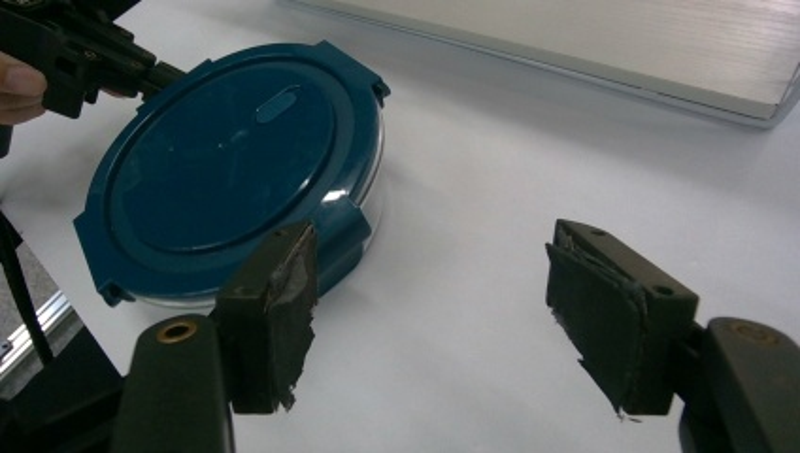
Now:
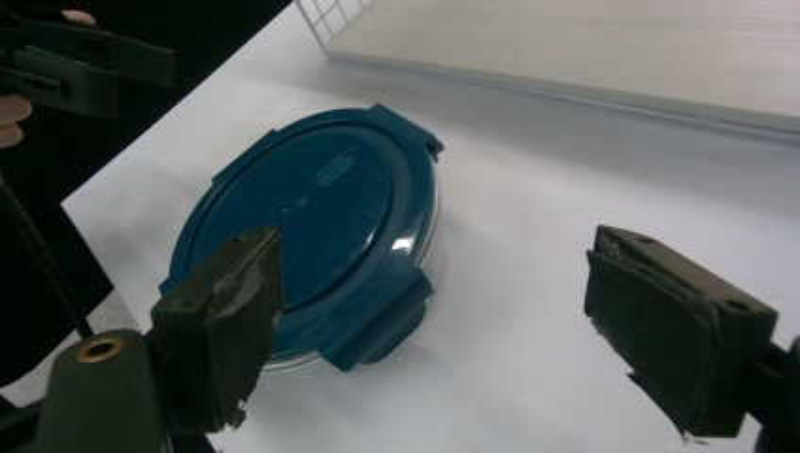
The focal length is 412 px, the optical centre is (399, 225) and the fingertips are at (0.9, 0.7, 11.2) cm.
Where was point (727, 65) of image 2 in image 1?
[672, 40]
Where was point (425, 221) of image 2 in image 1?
[366, 164]
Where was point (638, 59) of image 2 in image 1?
[591, 26]
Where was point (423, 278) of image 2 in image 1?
[362, 219]
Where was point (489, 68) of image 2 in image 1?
[438, 19]
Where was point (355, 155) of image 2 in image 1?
[298, 93]
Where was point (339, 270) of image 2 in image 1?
[275, 209]
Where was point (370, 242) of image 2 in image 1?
[309, 182]
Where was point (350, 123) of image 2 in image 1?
[293, 59]
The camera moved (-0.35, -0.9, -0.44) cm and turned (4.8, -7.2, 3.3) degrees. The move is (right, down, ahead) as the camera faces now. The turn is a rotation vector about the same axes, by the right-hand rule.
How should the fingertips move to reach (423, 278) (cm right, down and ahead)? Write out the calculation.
Same point in image 1: (362, 219)
Lens distortion: small
Without the rotation = (362, 219) rotated by (-4.8, 7.2, -3.3) degrees = (415, 254)
Parallax in y = 254 - 278 = -24 px
Pixels from centre = 254 - 225 = 29 px
Depth = (focal length * move down - pixels from centre * move ahead) / parallax = (412 * (-0.9) - 29 * (-0.44)) / (-24) = (-370.8 - (-12.76)) / (-24) = -358.04 / (-24) = 14.9 cm
Right of the camera = (x - centre x) * depth / focal length = (423 - 399) * 14.9 / 412 = 0.9 cm
Down from the camera = (y - centre y) * depth / focal length = (278 - 225) * 14.9 / 412 = 1.9 cm
From the fingertips = (right, down, depth) - fingertips = (0.9, 1.9, 14.9) - (0.9, 0.7, 11.2) = (0.0, 1.2, 3.7) cm
Between the fingers? no
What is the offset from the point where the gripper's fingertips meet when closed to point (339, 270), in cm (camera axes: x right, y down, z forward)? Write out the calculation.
Same point in image 1: (275, 209)
Lens distortion: small
Without the rotation = (275, 209) rotated by (-4.8, 7.2, -3.3) degrees = (330, 249)
Parallax in y = 249 - 270 = -21 px
Pixels from centre = 249 - 225 = 24 px
Depth = (focal length * move down - pixels from centre * move ahead) / parallax = (412 * (-0.9) - 24 * (-0.44)) / (-21) = (-370.8 - (-10.56)) / (-21) = -360.24 / (-21) = 17.2 cm
Right of the camera = (x - centre x) * depth / focal length = (339 - 399) * 17.2 / 412 = -2.5 cm
Down from the camera = (y - centre y) * depth / focal length = (270 - 225) * 17.2 / 412 = 1.9 cm
From the fingertips = (right, down, depth) - fingertips = (-2.5, 1.9, 17.2) - (0.9, 0.7, 11.2) = (-3.4, 1.2, 6.0) cm
Between the fingers? no
